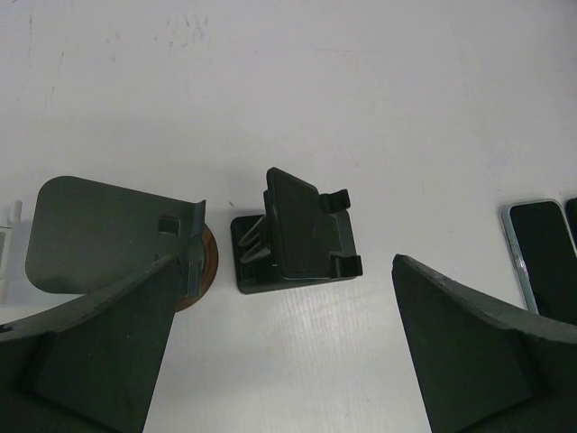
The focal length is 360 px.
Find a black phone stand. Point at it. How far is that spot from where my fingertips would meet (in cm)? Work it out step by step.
Where the fingertips would meet: pixel (286, 263), depth ≈ 14.9 cm
Black phone stand: pixel (295, 245), depth ≈ 21.5 cm
Ahead = object depth - fingertip depth = 21.5 - 14.9 = 6.6 cm
Right of the fingertips ≈ 0.5 cm
Down from the fingertips ≈ -0.3 cm
Distance = √(ahead² + right² + down²) = √(6.6² + 0.5² + (-0.3)²) = 6.6 cm
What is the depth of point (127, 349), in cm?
10.0
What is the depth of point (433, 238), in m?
0.364
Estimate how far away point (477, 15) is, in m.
0.459
